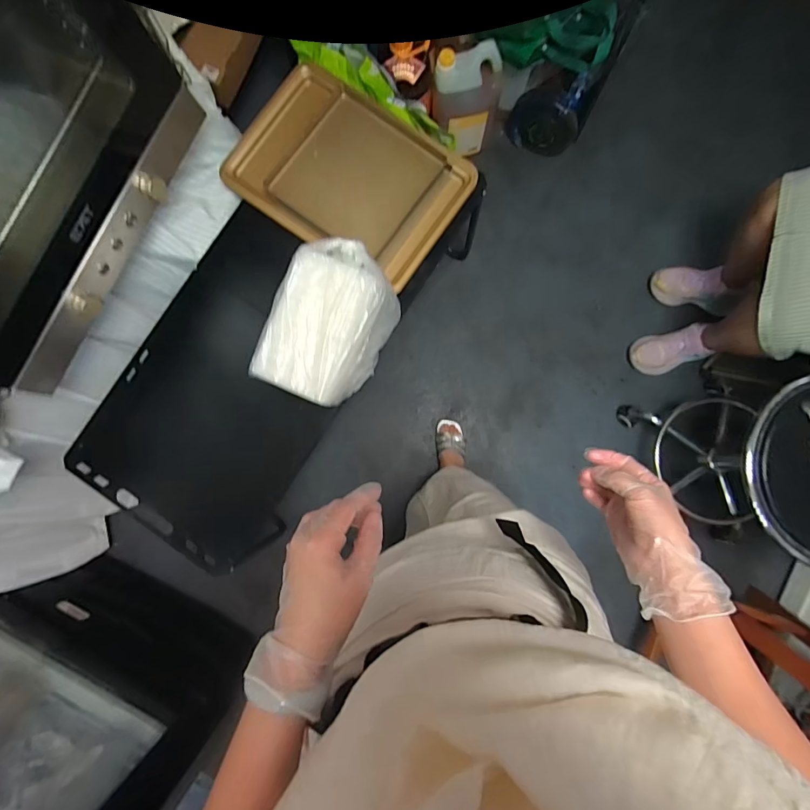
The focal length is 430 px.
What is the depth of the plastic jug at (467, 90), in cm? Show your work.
Edge pixels: (476, 43), (469, 156)
Real span ≈ 34.9 cm
Apparent span = √((476 - 469)² + (156 - 43)²) = 113 px
Depth = focal length · real span / apparent span = 430 · 34.9 / 113 = 132.8 cm
